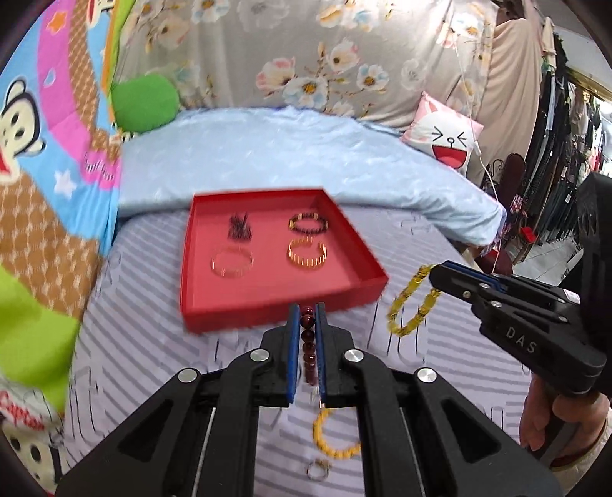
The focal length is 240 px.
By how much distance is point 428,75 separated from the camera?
34.82 inches

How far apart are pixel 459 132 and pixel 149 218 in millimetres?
1276

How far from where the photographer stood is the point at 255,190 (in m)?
0.400

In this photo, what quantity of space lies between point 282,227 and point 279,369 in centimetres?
34.4

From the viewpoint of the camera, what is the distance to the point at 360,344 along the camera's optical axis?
0.258 m

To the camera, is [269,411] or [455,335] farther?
[455,335]

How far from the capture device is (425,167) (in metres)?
0.786

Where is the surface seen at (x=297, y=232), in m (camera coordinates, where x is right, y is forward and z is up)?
(-0.015, 0.401, 0.027)

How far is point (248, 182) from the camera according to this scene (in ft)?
1.474

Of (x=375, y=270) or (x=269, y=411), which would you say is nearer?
(x=269, y=411)

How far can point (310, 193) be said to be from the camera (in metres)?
0.440

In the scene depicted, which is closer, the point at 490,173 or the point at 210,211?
the point at 210,211

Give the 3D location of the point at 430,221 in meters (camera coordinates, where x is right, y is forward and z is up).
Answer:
(0.336, 0.572, 0.073)

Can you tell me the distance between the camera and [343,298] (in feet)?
0.881

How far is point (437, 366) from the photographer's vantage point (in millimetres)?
238

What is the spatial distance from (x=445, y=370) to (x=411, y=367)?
53mm

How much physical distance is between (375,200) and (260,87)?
0.844 meters
